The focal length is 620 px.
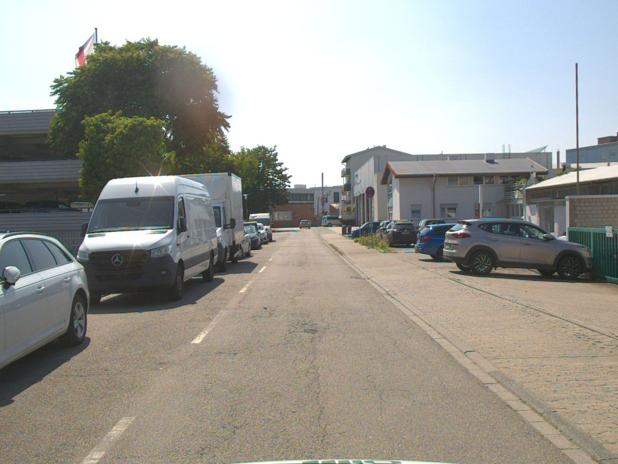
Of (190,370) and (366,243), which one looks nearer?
(190,370)

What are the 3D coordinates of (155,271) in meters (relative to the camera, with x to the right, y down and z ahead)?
(-2.94, 0.72, 12.04)

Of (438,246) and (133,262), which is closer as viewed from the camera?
(133,262)

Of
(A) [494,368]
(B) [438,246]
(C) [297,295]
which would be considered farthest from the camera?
(B) [438,246]

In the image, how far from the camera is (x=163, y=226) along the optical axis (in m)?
13.4

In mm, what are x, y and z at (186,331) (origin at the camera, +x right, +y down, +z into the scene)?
(-1930, 1488, 9869)

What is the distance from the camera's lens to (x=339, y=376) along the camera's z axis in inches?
269

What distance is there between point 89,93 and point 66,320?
28985mm

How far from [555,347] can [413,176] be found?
4999cm

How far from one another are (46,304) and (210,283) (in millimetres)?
10327

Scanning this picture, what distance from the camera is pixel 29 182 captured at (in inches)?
1593

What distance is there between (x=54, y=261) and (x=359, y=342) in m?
4.22

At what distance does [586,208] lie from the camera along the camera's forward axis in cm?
2099

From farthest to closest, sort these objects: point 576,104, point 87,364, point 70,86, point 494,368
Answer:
point 70,86
point 576,104
point 87,364
point 494,368

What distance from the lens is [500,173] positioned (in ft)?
188

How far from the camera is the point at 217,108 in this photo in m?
37.9

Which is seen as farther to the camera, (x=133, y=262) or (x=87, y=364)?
(x=133, y=262)

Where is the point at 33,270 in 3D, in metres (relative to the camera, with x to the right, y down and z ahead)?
(-3.14, 0.41, 7.13)

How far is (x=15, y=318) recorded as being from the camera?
6162mm

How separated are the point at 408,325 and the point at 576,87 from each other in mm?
14605

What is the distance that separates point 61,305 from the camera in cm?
742

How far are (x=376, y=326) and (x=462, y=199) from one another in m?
49.1

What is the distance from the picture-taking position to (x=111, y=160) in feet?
75.9
